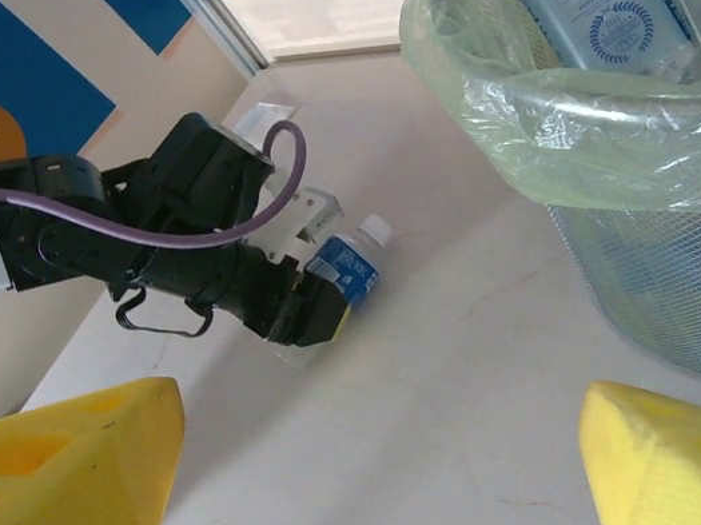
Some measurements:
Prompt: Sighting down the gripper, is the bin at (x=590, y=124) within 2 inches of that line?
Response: No.

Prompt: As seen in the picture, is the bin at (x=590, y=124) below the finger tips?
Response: No.

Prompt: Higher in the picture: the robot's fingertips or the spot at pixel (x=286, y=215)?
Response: The spot at pixel (x=286, y=215) is higher in the picture.

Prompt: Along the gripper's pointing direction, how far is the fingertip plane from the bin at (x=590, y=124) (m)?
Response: Looks like 0.086 metres.

